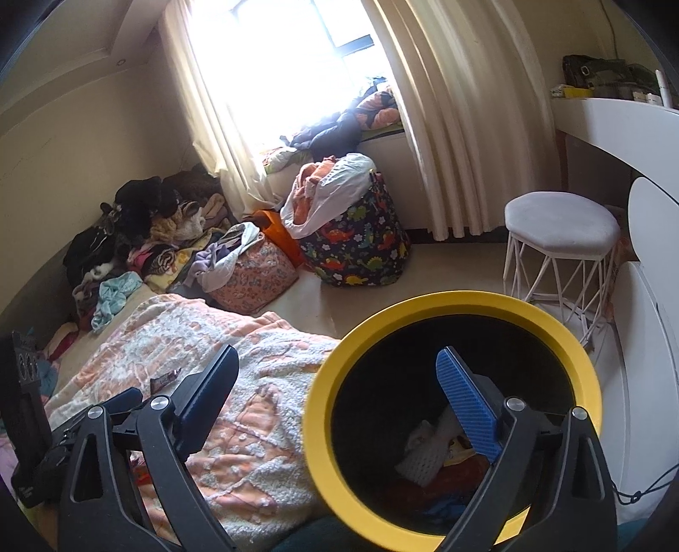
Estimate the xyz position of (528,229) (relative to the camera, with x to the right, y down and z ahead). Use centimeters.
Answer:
(44.5, -11.6, 47.9)

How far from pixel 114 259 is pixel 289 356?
5.643ft

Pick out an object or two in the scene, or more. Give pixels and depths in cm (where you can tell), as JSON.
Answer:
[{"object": "yellow-rimmed bin", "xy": [450, 306], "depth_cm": 27.6}, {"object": "white stool", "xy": [560, 229]}, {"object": "white foam net", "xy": [425, 461]}]

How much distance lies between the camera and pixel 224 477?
7.89 inches

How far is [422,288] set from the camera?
1143 millimetres

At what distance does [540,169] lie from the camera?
76.6 cm

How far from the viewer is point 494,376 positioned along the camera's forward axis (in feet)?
0.895

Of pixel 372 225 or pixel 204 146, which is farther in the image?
pixel 204 146

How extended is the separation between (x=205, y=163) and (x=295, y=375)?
1999 millimetres

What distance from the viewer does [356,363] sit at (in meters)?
0.257

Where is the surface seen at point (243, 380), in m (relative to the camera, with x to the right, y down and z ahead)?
(-0.129, 0.139, 0.321)

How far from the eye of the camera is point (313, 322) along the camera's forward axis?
1.233m

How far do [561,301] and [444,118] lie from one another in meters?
0.820

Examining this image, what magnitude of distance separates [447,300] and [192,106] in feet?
7.155

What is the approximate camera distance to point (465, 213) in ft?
3.583

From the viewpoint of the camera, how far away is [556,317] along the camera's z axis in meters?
0.688

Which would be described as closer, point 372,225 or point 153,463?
point 153,463

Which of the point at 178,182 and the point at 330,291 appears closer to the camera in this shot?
the point at 330,291
